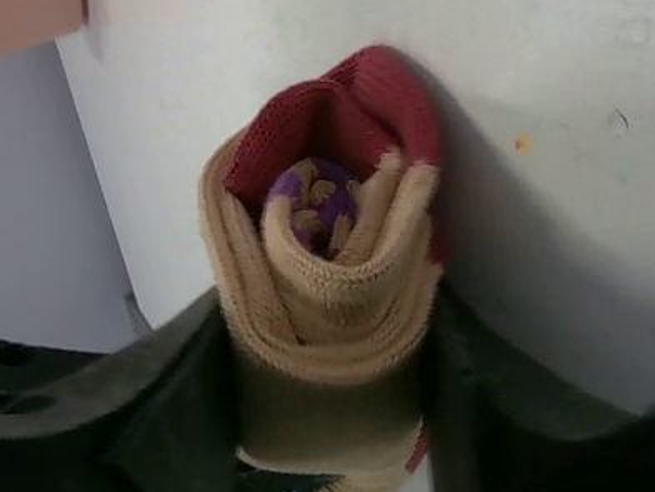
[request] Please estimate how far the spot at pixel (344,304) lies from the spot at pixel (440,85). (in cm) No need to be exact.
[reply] My estimate is 5 centimeters.
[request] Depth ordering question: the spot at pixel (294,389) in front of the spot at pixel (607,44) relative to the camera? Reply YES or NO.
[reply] NO
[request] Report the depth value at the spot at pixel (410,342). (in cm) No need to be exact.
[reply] Looks like 11 centimeters.
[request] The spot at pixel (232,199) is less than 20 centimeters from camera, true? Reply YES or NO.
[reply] YES
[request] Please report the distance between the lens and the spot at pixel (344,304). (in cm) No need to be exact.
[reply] Looks like 11 centimeters.
